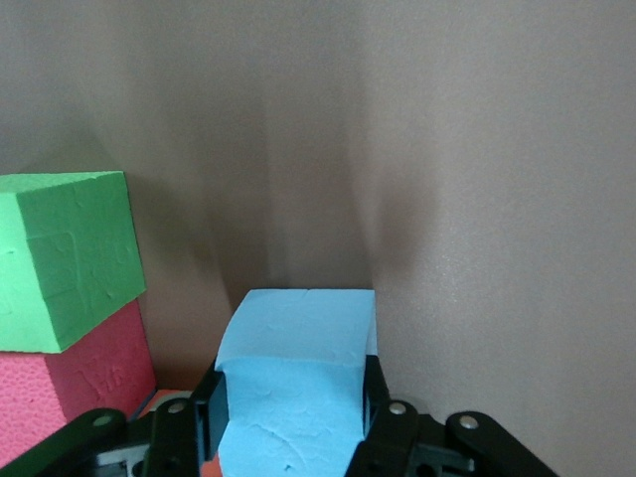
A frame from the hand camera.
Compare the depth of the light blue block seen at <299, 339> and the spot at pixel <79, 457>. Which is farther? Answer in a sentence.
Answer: Depth comparison of the light blue block seen at <299, 339> and the spot at pixel <79, 457>: the farther is the light blue block seen at <299, 339>.
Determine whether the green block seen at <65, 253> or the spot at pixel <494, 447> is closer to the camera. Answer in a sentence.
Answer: Looking at the green block seen at <65, 253> and the spot at pixel <494, 447>, the camera sits closer to the spot at pixel <494, 447>.
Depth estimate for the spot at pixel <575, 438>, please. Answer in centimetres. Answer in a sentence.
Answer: The distance between the lens and the spot at pixel <575, 438> is 19.4 centimetres.
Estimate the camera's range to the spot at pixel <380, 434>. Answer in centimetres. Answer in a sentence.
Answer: Relative to the camera, the spot at pixel <380, 434> sits at a depth of 9.9 centimetres.
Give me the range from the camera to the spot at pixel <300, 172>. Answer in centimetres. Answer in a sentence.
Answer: The estimated depth of the spot at pixel <300, 172> from the camera is 17.0 centimetres.
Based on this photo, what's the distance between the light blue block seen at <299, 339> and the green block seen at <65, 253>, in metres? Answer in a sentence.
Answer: Measured point to point, the light blue block seen at <299, 339> and the green block seen at <65, 253> are 0.095 metres apart.
